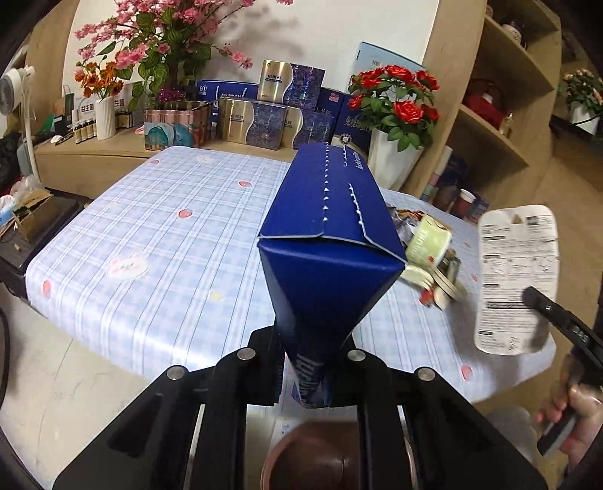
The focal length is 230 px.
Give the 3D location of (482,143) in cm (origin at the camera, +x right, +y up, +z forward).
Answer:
(86.3, 50.3, 75.2)

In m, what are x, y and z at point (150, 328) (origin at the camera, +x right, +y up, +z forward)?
(-0.159, -0.083, 0.201)

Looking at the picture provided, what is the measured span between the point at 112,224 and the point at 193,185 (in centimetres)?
18.8

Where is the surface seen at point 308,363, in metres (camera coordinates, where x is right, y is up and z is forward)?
(0.003, -0.041, 0.076)

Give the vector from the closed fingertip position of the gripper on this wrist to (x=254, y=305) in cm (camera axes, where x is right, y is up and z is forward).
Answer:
(-5.2, -3.0, 13.1)

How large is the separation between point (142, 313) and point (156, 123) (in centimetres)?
64.8

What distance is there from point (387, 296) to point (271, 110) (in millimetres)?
685

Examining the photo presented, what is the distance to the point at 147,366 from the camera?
0.18 m

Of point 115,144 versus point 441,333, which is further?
point 115,144

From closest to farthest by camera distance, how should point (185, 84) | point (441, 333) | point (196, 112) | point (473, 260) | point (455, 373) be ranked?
1. point (455, 373)
2. point (441, 333)
3. point (473, 260)
4. point (196, 112)
5. point (185, 84)

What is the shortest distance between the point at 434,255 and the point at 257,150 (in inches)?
26.02

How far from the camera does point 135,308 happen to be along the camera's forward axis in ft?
0.69

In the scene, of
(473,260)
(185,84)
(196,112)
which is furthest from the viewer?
(185,84)

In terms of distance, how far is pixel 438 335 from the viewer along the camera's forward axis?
282mm

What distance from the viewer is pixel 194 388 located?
0.06 meters

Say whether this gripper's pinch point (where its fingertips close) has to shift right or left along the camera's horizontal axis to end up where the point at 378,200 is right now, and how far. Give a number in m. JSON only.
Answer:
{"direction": "right", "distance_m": 0.027}

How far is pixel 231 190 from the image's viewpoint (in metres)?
0.44

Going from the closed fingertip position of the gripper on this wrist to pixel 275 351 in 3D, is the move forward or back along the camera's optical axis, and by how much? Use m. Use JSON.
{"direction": "back", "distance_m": 0.051}

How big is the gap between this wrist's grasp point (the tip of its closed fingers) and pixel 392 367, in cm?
18.3

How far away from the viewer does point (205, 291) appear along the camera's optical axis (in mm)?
256

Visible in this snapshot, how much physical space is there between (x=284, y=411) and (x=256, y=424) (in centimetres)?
3.2

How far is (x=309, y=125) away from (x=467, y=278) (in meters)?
0.69

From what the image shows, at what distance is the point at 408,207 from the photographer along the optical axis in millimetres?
596

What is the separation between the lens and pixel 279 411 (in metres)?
0.19

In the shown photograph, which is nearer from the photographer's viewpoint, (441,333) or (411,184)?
(441,333)

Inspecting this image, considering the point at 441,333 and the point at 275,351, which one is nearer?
the point at 275,351

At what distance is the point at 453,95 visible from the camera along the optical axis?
1.481ft
